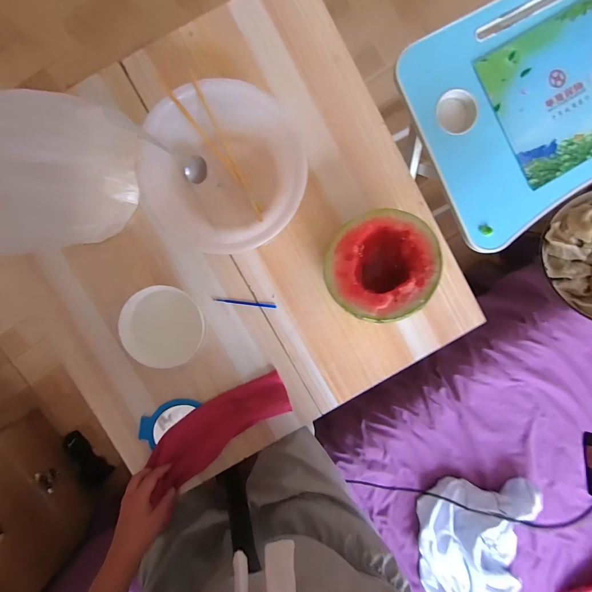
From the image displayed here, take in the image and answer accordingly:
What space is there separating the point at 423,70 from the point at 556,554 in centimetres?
100.8

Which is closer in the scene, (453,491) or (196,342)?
(196,342)

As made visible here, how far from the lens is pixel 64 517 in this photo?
102.1 centimetres

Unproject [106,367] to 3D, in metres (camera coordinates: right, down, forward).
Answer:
(-0.335, 0.127, 0.563)

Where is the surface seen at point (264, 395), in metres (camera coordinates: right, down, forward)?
(-0.056, 0.177, 0.569)

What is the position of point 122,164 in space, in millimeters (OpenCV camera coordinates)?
(-267, -201, 489)

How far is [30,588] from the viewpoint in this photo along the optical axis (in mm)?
908

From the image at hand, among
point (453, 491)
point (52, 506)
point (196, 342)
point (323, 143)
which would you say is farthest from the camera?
point (52, 506)

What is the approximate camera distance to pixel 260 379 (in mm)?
571

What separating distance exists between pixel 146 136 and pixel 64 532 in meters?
1.234

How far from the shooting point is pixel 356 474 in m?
0.662

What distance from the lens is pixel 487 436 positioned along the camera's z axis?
664mm

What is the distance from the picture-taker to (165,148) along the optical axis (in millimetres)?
478

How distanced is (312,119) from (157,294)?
0.382 meters

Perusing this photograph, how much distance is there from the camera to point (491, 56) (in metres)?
0.554

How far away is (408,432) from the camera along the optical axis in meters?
0.663

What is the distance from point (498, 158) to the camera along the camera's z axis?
57.4 cm

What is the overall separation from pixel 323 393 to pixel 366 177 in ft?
1.279

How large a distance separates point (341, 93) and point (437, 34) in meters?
0.192

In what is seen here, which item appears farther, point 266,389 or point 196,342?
point 266,389

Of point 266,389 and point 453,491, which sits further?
point 453,491

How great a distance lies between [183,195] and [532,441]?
2.758 ft

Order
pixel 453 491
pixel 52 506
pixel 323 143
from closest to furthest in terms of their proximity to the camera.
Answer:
pixel 323 143, pixel 453 491, pixel 52 506
